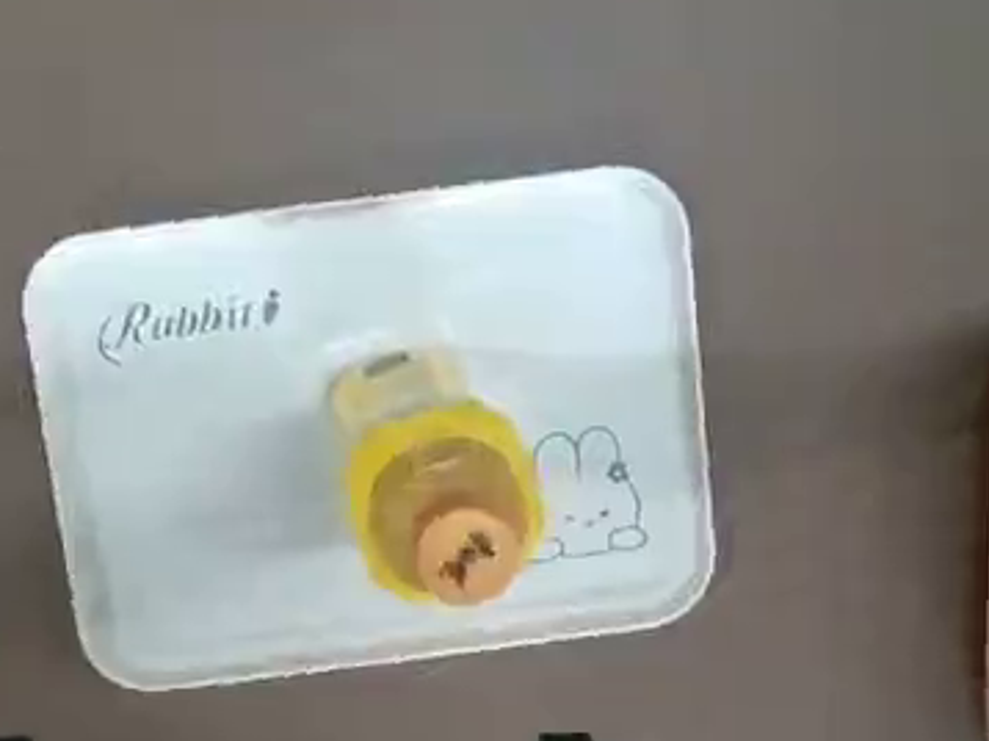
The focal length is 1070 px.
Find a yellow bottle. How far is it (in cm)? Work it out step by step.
Pixel: (440, 474)
Edges: (347, 492), (532, 462)
Size in the image = sqrt((532 - 347)**2 + (492 - 462)**2) = 187 px
Actual size ~ 5.9 cm
Depth = focal length * actual size / size in the image = 1070 * 5.9 / 187 = 33.8 cm
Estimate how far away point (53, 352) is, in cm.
49.6
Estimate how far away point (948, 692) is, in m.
0.53
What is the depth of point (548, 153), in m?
0.49
